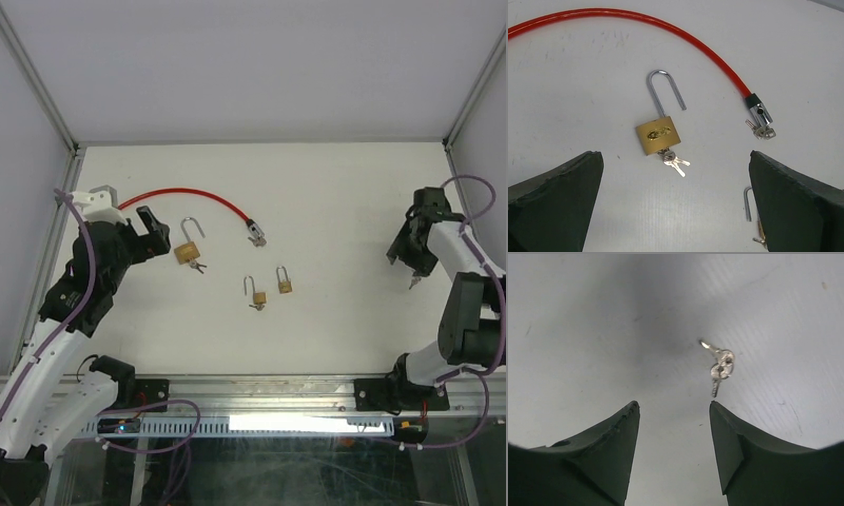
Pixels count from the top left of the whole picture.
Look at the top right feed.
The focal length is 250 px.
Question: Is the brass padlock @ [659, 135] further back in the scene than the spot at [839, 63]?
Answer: no

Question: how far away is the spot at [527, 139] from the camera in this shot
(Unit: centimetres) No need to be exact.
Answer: 33cm

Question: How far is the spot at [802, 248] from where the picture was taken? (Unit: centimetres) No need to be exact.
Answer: 8cm

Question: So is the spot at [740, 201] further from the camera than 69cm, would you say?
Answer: no

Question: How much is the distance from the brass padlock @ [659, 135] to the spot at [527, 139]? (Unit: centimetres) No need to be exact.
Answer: 18cm

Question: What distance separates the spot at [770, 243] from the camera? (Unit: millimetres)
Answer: 115mm

